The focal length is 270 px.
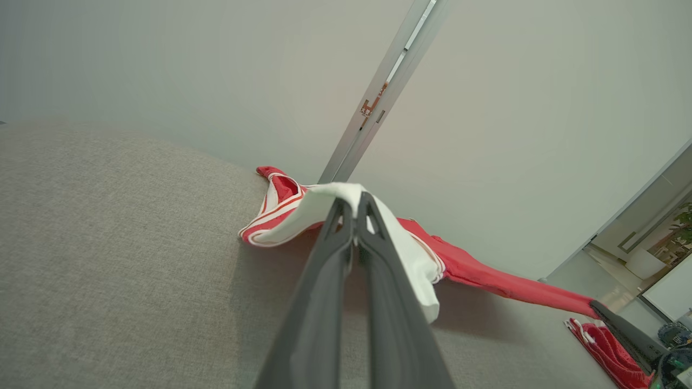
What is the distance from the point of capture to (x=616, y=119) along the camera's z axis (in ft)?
2.402

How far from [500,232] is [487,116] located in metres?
0.419

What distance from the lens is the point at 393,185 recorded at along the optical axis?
760 millimetres

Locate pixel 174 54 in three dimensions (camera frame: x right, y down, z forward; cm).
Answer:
(-37.9, -28.8, 56.5)

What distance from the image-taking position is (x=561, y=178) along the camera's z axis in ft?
2.651

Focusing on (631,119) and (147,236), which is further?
(631,119)

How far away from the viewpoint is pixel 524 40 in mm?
611

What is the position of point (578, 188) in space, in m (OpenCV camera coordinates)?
(0.758, 0.012, 0.833)

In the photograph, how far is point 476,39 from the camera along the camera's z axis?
603 mm

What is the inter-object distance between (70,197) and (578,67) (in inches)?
39.19

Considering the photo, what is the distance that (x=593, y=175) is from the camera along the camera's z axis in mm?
817

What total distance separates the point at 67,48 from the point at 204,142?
34.3 centimetres

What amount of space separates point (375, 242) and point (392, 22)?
0.625 metres

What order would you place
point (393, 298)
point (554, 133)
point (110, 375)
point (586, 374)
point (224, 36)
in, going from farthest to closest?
point (554, 133)
point (224, 36)
point (586, 374)
point (110, 375)
point (393, 298)

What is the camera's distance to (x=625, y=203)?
88.5 centimetres

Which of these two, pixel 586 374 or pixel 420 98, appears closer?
pixel 586 374

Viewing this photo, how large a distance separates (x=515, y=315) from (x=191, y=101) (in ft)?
2.542

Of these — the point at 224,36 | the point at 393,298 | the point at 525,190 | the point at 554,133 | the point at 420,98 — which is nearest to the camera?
the point at 393,298

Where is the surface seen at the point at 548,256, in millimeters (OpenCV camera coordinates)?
(753, 268, 957)

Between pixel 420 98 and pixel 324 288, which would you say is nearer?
pixel 324 288

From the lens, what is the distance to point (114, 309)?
16.1cm

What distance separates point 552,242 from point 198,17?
1.256 meters

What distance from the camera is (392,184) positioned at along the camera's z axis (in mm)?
758
